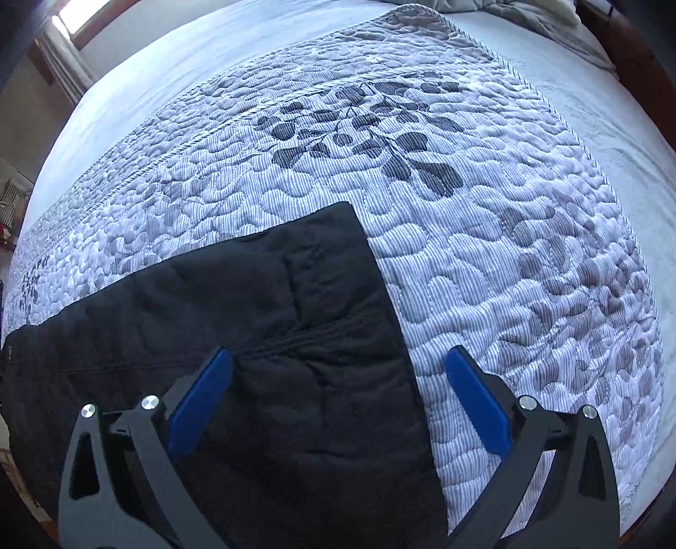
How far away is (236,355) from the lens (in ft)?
0.361

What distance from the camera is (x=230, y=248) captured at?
131 mm

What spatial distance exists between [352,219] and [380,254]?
0.097 feet

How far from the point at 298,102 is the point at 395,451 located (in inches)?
10.58

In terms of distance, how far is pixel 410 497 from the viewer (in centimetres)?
8.2

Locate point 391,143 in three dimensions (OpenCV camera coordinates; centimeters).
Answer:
(3.5, -9.7, 16.3)

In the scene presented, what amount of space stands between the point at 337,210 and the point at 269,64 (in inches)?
11.47

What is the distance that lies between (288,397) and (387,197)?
0.123 meters

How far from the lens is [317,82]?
206mm

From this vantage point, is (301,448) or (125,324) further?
(125,324)

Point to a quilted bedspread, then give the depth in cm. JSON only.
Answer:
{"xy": [486, 254], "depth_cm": 13.0}

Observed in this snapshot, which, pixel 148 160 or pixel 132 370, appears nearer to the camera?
pixel 132 370

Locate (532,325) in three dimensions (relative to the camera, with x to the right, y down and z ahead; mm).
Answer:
(106, 25, 114)

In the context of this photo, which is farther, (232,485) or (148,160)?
(148,160)

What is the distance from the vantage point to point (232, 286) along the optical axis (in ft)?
0.402

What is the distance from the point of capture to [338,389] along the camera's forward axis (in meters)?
0.101

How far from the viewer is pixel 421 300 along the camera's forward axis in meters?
0.129

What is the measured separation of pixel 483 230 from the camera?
13.5 centimetres
